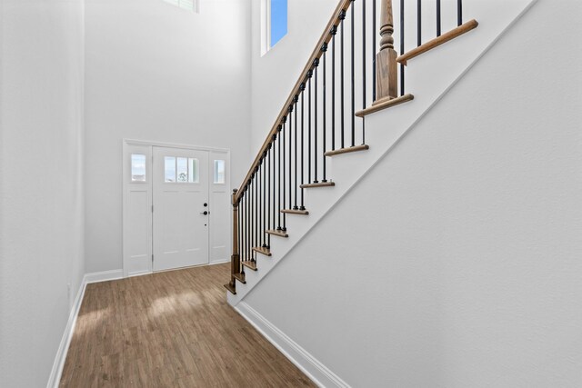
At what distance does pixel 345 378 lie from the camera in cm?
167

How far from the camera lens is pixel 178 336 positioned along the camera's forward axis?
245cm

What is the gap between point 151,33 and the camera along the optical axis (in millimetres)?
4438

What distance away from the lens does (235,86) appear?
527 centimetres

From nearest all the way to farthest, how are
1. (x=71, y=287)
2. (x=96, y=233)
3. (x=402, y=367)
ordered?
(x=402, y=367) < (x=71, y=287) < (x=96, y=233)

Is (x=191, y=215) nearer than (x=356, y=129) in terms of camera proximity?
No

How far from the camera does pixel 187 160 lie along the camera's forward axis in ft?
15.5

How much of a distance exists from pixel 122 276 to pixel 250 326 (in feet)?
8.74

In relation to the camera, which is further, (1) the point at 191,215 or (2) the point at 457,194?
(1) the point at 191,215

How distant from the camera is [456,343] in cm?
111

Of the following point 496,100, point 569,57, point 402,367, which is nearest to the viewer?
point 569,57

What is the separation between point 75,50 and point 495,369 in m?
4.38

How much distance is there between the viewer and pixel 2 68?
102cm

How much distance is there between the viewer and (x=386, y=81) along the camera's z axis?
4.56ft

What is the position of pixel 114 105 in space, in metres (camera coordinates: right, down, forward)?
(-2.64, -1.32, 4.11)

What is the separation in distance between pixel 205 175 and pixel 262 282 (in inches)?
114

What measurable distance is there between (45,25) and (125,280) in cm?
345

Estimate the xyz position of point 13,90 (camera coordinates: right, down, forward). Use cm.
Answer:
(-115, -43, 114)

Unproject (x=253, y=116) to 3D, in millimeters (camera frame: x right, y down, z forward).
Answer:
(-734, -1503, 5363)

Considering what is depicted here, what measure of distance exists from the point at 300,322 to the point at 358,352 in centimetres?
56

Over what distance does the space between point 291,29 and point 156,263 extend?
4.24 metres

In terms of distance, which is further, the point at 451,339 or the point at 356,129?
the point at 356,129

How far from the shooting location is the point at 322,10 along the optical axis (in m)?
3.61
